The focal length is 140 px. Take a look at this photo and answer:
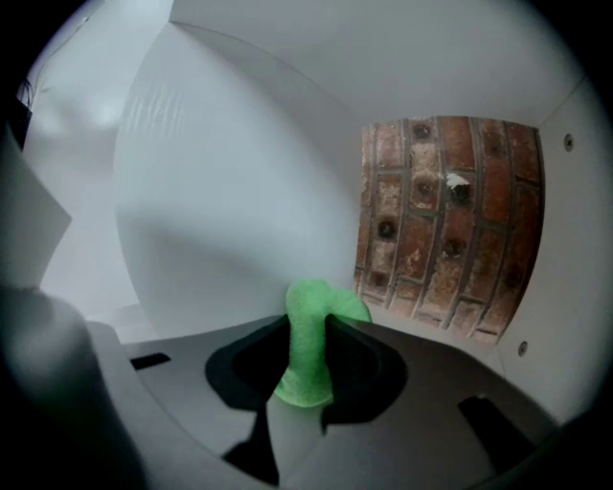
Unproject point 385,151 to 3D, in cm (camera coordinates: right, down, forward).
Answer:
(13.5, -16.6, 21.4)

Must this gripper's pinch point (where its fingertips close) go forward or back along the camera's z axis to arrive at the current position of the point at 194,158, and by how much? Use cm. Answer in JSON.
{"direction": "back", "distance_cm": 5.1}

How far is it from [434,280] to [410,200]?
141mm

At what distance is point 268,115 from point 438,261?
0.285 metres

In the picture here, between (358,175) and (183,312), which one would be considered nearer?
(183,312)

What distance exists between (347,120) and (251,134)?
121mm

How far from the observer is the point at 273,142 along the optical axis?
8.3 centimetres

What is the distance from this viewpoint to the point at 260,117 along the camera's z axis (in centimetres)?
7.1

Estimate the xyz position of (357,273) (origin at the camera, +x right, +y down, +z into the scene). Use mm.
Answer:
(104, 60, 299)

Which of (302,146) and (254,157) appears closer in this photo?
(254,157)

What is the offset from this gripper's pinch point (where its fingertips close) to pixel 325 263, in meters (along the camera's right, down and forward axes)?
(0.025, -0.033, 0.052)

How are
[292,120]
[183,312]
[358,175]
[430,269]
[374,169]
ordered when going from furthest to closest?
[374,169], [430,269], [358,175], [292,120], [183,312]

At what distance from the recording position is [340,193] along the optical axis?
0.488ft

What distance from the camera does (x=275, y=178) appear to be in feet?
0.304

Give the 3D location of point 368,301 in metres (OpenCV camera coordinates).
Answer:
(0.128, 0.123, 0.290)

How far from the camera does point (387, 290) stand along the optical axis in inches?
10.16

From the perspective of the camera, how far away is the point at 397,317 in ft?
0.557

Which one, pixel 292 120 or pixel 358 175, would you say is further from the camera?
pixel 358 175

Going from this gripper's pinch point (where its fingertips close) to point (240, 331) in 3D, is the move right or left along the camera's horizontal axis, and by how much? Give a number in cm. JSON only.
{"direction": "left", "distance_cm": 2.9}

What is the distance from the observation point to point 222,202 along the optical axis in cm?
7.3

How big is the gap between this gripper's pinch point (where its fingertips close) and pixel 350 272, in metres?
0.124

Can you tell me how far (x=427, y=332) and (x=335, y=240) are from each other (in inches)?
6.51

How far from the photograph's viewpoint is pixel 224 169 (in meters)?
0.068

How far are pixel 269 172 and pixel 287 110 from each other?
5.1 centimetres

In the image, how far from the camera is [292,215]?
0.365ft

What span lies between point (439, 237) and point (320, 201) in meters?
0.204

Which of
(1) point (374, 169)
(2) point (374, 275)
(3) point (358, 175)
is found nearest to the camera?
(3) point (358, 175)
